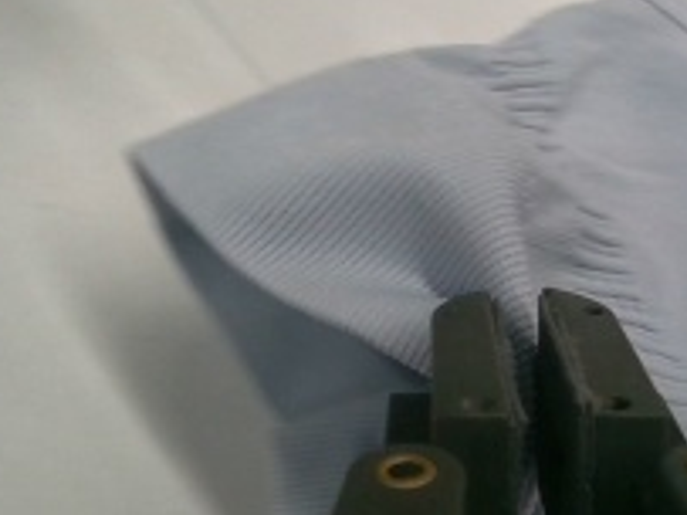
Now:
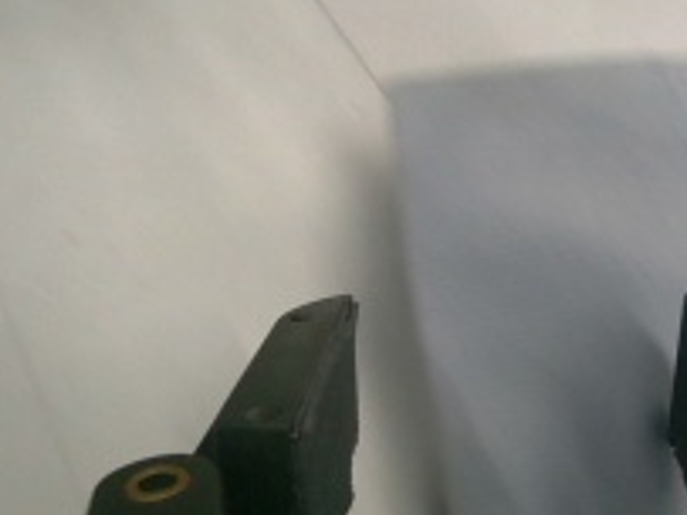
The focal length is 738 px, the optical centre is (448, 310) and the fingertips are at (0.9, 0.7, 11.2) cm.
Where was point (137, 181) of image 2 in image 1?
[93, 168]
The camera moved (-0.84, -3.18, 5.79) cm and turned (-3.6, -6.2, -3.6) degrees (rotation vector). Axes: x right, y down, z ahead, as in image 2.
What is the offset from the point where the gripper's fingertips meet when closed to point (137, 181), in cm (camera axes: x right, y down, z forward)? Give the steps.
In image 1: (93, 168)
Lens distortion: small
Corrected for the turn = (93, 168) rotated by (3.6, 6.2, 3.6) degrees = (193, 108)
Shift in y = 108 - 181 = -73 px
Pixels from centre = 108 - 310 = -202 px
Depth = (focal length × move down - pixels from centre × move ahead) / shift = (738 × (-3.18) - (-202) × 5.79) / (-73) = (-2346.84 - (-1169.58)) / (-73) = -1177.26 / (-73) = 16.1 cm
Right of the camera = (x - centre x) × depth / focal length = (137 - 448) × 16.1 / 738 = -6.8 cm
Down from the camera = (y - centre y) × depth / focal length = (181 - 310) × 16.1 / 738 = -2.8 cm
Offset = (right, down, depth) - fingertips = (-6.8, -2.8, 16.1) - (0.9, 0.7, 11.2) = (-7.7, -3.5, 4.9) cm
If I closed now, would that point be between the fingertips? no
